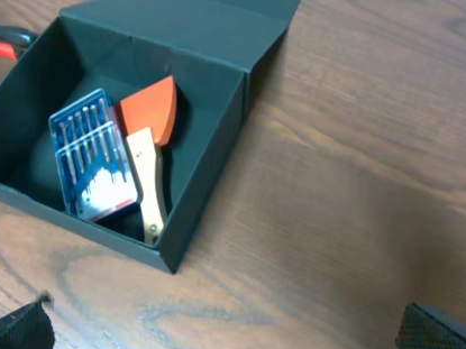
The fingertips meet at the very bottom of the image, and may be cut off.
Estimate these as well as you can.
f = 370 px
To be level with the orange scraper, the gripper must still advance 30.1 centimetres.
Before approaching the orange scraper, the arm must first move 7.5 centimetres to the left and 0.5 centimetres up.
